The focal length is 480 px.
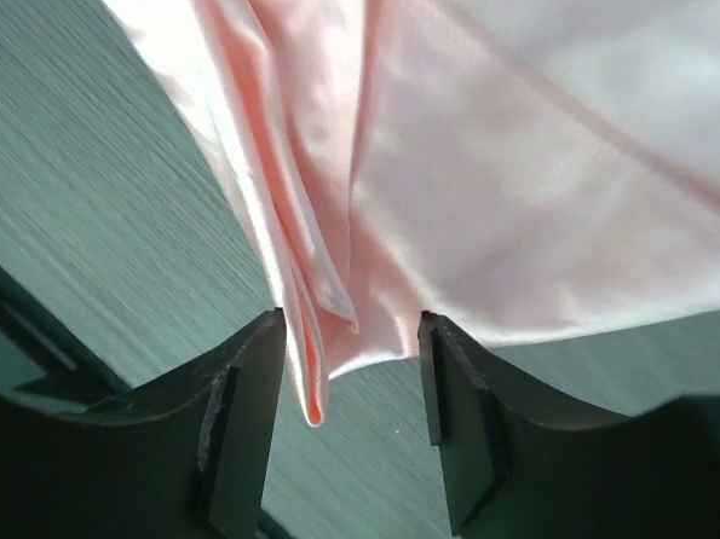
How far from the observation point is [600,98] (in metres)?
0.15

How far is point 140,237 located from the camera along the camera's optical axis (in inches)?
8.57

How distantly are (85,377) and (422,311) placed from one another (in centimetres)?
21.1

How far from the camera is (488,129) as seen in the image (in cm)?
16.2

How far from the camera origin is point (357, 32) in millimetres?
160

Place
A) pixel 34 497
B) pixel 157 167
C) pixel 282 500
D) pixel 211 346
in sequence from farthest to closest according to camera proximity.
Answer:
1. pixel 282 500
2. pixel 211 346
3. pixel 157 167
4. pixel 34 497

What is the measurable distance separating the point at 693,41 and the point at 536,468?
0.473 ft

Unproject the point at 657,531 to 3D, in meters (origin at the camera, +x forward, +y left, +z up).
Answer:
(0.040, -0.026, -0.023)

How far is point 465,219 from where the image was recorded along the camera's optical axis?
176mm

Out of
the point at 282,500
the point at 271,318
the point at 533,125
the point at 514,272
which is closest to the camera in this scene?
the point at 271,318

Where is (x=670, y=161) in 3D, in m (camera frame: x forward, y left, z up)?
(0.152, -0.101, 0.035)

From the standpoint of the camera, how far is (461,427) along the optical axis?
0.10m

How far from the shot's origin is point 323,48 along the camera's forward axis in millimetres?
165

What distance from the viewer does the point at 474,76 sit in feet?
0.51

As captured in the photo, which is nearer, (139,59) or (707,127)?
(707,127)

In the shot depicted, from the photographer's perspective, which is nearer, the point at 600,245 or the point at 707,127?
the point at 707,127

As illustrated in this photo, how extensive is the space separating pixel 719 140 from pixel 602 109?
3.7 centimetres

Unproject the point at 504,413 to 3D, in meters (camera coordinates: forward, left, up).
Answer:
(0.073, -0.022, -0.022)

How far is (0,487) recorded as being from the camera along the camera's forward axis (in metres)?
0.04

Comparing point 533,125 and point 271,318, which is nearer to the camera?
point 271,318

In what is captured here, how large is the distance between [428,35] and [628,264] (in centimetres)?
10.6

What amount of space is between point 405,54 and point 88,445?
0.492 feet

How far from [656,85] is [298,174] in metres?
0.12
